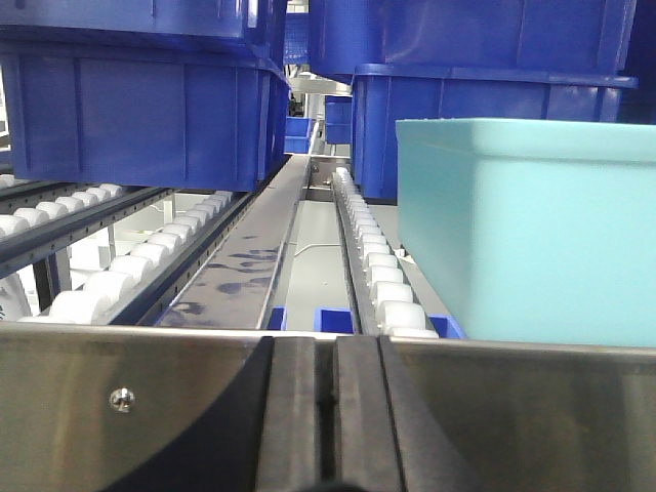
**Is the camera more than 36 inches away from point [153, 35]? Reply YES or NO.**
NO

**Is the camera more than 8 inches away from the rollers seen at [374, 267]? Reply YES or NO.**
YES

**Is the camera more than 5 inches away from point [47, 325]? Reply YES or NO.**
YES

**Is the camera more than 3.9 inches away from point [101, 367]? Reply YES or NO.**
YES

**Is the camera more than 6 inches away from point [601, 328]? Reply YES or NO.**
YES

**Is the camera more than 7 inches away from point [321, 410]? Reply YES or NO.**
NO

